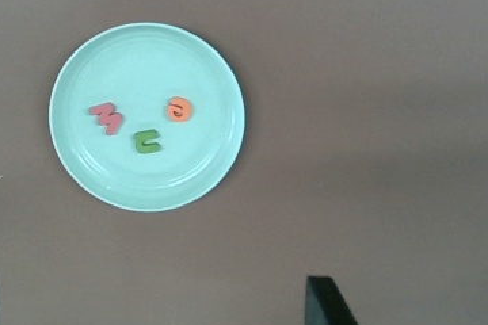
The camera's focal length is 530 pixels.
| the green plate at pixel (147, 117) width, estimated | 20.0 cm |
